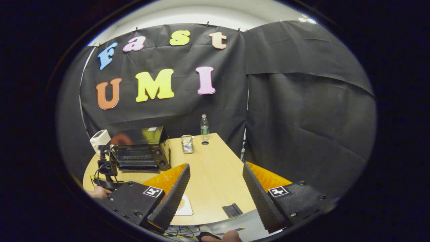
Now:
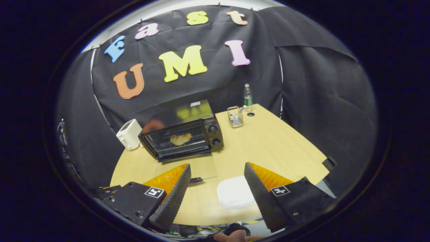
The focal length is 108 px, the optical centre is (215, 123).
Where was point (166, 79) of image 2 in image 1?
[137, 99]
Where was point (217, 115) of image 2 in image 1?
[171, 140]
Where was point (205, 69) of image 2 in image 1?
[172, 95]
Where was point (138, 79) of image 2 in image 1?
[115, 93]
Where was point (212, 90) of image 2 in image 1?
[175, 116]
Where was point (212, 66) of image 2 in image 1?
[178, 92]
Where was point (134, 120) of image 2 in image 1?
[105, 130]
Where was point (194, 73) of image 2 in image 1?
[161, 98]
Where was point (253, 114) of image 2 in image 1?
[207, 143]
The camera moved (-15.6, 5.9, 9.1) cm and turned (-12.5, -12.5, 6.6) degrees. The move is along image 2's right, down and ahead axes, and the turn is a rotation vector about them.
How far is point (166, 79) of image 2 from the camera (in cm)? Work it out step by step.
Match in image 1: (137, 99)
Lens distortion: too large to triangulate
Depth by eye ≈ 73.7 cm
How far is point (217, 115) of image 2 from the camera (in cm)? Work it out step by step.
Match in image 1: (171, 140)
Lens distortion: small
With the camera's turn undone = (171, 140) rotated by (12.5, 12.5, -6.6) degrees = (198, 119)
Disparity in x = 198 - 217 = -19 px
Pixels from centre = 198 - 215 = -17 px
Depth = (focal length * move right - pixels from centre * move ahead) / disparity = (108 * (-15.6) - (-17) * 9.1) / (-19) = (-1684.8 - (-154.7)) / (-19) = -1530.1 / (-19) = 80.5 cm
